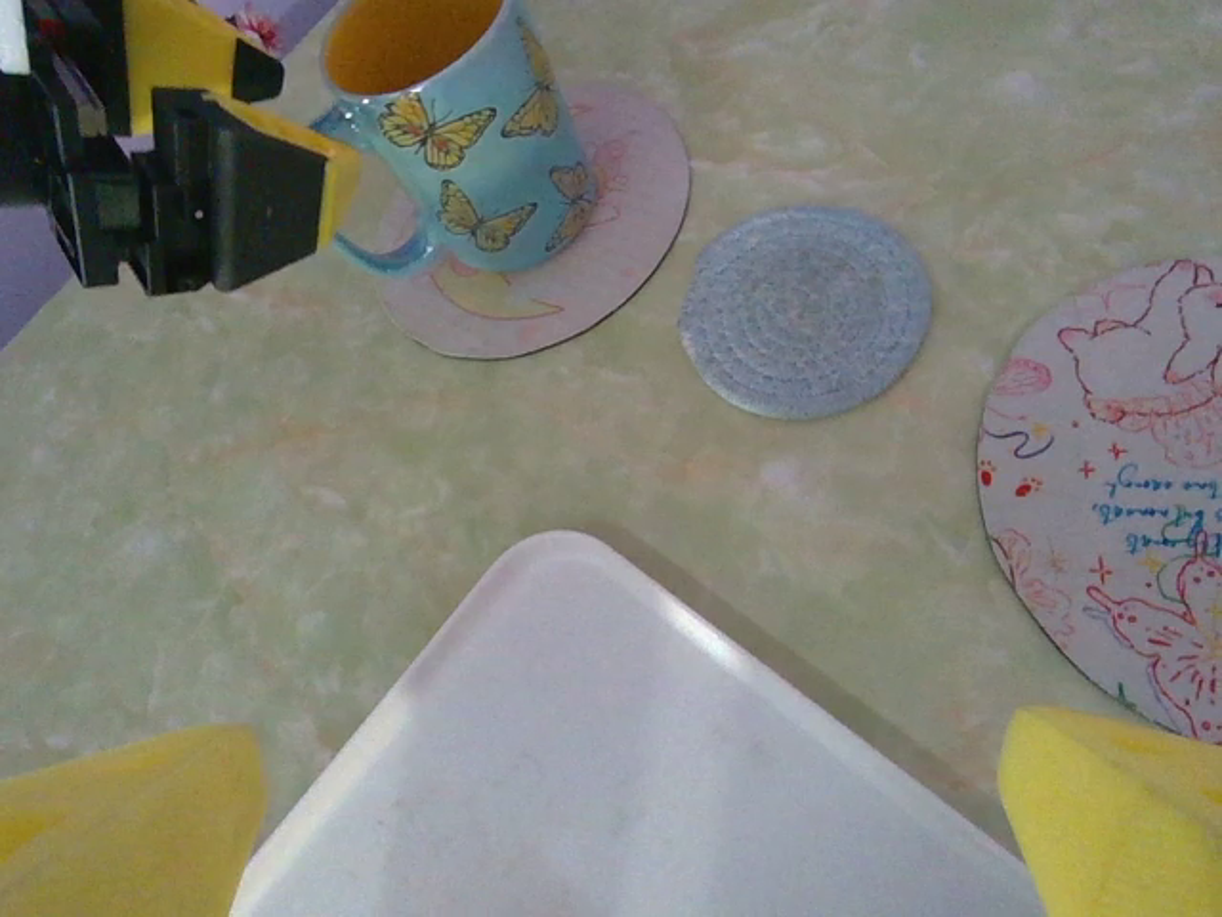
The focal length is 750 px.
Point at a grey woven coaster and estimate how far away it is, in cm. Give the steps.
Pixel: (806, 310)
Edges: (680, 313), (930, 313)
Size in pixels = 930 - 680 = 250 px
Physical size: about 10.6 cm
Depth = focal length * physical size / size in pixels = 750 * 10.6 / 250 = 31.8 cm
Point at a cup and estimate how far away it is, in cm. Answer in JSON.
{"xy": [468, 134], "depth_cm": 29.8}
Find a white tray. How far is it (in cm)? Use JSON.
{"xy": [611, 765], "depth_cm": 27.2}
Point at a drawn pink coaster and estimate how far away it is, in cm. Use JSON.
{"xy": [1127, 516], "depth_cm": 25.7}
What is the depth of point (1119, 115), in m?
0.321
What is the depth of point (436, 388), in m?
0.368
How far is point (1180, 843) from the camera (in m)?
0.065
